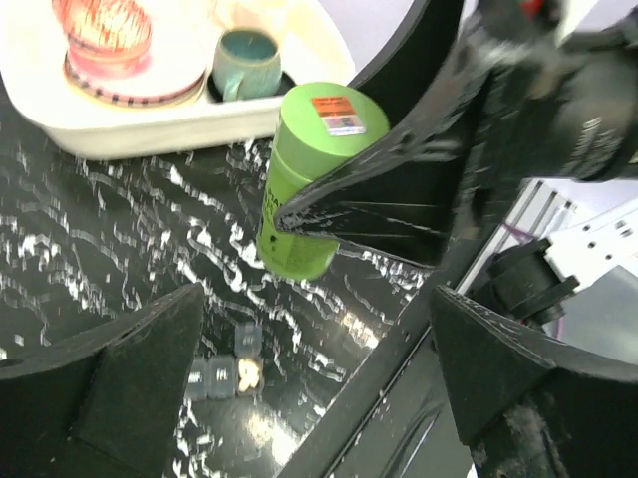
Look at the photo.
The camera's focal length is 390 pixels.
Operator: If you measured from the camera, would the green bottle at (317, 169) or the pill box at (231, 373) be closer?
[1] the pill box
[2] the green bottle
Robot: [2] the green bottle
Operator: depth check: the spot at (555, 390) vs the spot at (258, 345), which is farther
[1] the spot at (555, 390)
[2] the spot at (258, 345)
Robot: [2] the spot at (258, 345)
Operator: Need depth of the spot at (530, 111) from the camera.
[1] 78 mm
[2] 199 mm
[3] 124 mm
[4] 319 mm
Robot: [3] 124 mm
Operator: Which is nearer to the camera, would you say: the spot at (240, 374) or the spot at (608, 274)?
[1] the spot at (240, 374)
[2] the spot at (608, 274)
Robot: [1] the spot at (240, 374)
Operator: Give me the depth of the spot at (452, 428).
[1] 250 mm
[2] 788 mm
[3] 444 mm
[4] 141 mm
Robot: [3] 444 mm
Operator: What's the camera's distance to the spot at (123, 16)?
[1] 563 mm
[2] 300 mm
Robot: [1] 563 mm
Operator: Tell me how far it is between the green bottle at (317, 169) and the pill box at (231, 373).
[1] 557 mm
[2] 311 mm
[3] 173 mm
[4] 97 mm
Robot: [2] 311 mm
